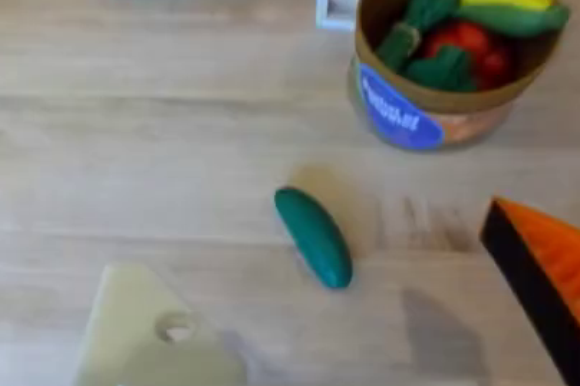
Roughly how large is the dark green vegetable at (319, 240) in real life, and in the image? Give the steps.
True size ≈ 8.9 cm
Endpoints: (287, 186), (346, 284)
Size in pixels = √((346 - 287)² + (284 - 186)²) = 114 px
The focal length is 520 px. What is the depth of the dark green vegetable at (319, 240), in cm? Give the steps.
Distance from the camera = focal length × true size / size in pixels = 520 × 8.9 / 114 = 40.6 cm
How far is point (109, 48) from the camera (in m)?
0.516
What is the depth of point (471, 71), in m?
0.390
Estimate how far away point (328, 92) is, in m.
0.468
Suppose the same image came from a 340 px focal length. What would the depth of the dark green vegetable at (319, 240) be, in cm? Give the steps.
Distance from the camera = focal length × true size / size in pixels = 340 × 8.9 / 114 = 26.5 cm
